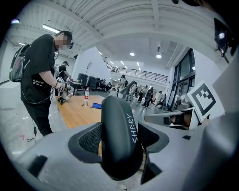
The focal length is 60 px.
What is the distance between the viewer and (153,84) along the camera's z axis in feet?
19.43

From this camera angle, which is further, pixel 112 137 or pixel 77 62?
pixel 77 62

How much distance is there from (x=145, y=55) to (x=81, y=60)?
5531mm

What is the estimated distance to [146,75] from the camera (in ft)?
19.74

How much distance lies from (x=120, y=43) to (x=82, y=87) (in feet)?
16.28

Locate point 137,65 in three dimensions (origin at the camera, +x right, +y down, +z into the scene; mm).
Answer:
(2124, -3571, 6119)

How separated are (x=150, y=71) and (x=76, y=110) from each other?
7.31 m

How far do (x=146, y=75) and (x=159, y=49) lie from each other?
3.10 meters

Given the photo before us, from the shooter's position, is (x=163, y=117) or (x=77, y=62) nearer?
(x=163, y=117)

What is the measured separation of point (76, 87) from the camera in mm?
1656

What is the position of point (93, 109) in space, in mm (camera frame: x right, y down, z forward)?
(-337, 183, 678)

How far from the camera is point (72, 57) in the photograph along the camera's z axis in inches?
138.68

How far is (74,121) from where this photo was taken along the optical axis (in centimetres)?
36.9

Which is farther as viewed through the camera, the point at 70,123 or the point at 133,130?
the point at 70,123

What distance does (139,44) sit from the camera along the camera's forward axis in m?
3.48

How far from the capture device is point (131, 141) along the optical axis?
0.06m

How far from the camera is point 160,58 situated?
422.9 centimetres
